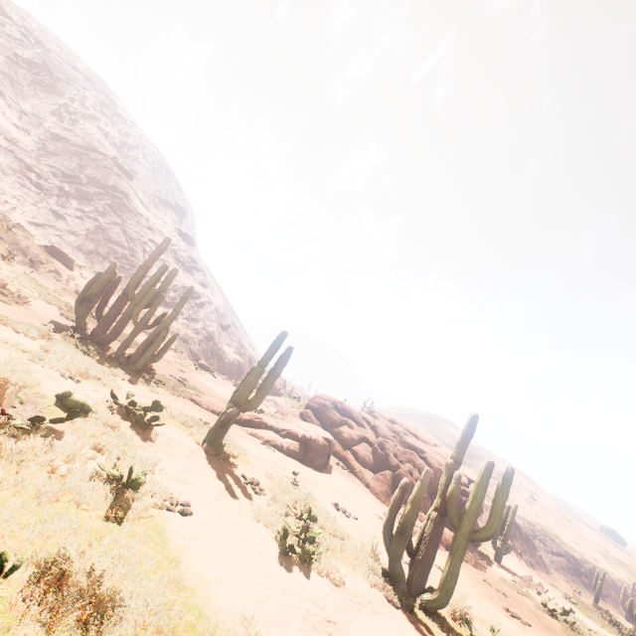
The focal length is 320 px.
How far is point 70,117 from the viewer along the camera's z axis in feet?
190

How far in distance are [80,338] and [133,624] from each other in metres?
11.5

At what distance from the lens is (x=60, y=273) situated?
76.9ft

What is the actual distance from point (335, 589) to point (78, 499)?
152 inches

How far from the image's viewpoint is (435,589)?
5.93 m

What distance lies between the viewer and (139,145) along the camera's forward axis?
70875 millimetres

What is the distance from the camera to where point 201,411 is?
12.0 metres

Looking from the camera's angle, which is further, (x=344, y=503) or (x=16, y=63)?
(x=16, y=63)

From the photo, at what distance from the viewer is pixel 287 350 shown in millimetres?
8836

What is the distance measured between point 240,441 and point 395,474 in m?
9.86

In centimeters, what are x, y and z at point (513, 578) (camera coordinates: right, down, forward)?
(1004, 1341, 1634)

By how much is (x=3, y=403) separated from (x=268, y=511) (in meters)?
4.54

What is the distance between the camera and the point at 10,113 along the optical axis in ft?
153

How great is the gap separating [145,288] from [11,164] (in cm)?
3987

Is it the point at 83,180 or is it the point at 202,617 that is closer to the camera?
the point at 202,617

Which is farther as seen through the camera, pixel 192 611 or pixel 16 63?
pixel 16 63

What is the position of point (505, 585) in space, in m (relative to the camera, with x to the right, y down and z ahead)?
(7.63, 10.92, 12.96)

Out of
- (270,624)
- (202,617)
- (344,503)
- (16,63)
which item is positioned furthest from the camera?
(16,63)

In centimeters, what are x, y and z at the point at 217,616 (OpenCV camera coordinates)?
(-93, 274, 292)

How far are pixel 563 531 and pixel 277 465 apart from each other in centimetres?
6970

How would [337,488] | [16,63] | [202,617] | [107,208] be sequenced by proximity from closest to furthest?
[202,617] → [337,488] → [107,208] → [16,63]

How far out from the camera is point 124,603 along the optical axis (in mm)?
2492

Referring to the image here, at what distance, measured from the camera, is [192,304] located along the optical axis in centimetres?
4506
